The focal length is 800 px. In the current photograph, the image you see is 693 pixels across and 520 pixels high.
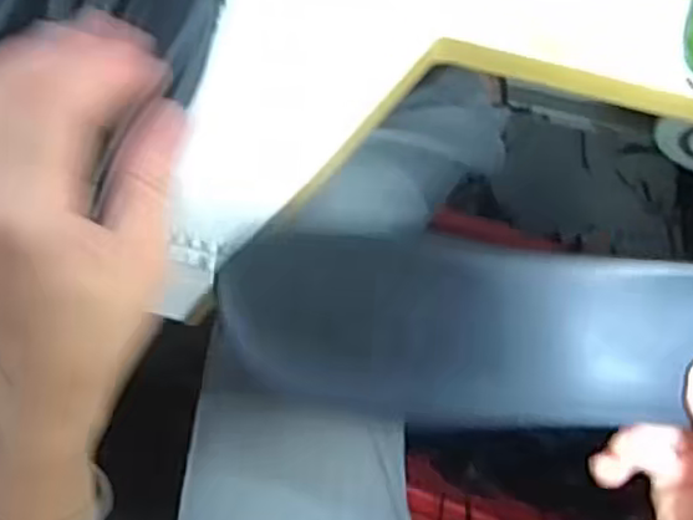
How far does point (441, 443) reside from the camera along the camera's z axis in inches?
43.84

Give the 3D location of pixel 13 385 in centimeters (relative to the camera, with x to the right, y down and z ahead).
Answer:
(-12.2, 4.6, 28.9)

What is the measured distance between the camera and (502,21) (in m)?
0.500

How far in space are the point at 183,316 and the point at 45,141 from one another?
8.47 inches

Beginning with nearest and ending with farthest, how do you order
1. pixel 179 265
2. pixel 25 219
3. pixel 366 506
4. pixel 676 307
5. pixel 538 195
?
pixel 25 219 < pixel 676 307 < pixel 179 265 < pixel 366 506 < pixel 538 195

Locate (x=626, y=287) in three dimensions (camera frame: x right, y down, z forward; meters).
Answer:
(0.123, 0.013, 0.356)

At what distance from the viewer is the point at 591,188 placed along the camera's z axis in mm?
1235

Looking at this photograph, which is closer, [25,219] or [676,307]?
[25,219]

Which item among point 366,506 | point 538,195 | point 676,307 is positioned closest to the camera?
point 676,307

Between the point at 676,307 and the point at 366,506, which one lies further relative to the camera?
the point at 366,506

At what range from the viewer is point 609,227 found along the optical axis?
4.073ft

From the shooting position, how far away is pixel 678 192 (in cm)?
123.0

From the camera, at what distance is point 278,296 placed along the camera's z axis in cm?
39.5

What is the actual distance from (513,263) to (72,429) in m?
0.201

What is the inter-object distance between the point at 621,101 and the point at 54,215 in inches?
14.13

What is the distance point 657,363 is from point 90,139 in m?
0.253

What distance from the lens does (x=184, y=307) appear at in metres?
0.462

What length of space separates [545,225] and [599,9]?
794 millimetres

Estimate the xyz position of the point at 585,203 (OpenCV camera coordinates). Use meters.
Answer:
(0.363, -0.084, 1.242)

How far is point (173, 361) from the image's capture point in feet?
2.209

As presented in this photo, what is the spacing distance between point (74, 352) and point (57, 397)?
2.0 centimetres

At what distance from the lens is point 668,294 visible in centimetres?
35.2
